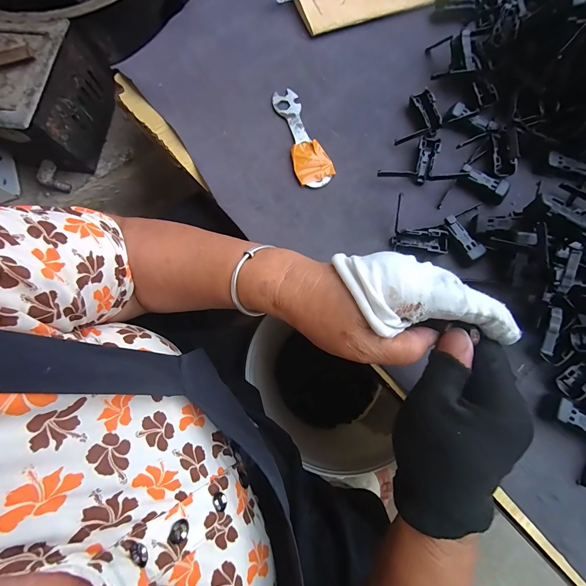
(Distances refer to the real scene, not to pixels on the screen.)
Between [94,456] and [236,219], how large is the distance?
219 mm

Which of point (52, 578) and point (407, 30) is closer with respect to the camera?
point (52, 578)

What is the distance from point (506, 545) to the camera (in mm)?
666

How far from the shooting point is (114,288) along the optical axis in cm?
24.5

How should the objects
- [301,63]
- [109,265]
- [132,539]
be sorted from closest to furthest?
[132,539]
[109,265]
[301,63]

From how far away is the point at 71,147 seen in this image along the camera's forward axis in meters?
0.388

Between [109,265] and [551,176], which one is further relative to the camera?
[551,176]

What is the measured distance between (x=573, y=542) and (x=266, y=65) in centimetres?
52.4

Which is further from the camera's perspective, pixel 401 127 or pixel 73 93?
pixel 73 93

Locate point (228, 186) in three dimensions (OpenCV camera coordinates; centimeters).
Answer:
(-6.5, -10.8, 30.7)

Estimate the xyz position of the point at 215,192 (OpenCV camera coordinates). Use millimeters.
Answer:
(-78, -101, 308)

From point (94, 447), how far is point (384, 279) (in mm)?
191

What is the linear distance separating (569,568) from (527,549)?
627mm

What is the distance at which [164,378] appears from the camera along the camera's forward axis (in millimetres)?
209

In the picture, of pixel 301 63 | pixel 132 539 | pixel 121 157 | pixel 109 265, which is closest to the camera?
pixel 132 539

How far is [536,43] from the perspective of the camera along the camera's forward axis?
296 millimetres

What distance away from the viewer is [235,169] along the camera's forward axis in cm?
31.3

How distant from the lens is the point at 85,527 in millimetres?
153

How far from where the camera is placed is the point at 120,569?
0.471ft

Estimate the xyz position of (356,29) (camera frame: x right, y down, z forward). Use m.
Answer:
(0.075, -0.312, 0.360)

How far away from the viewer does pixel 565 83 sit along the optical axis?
28.8cm

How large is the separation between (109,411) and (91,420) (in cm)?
1.2

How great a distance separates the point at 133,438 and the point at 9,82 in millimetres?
406
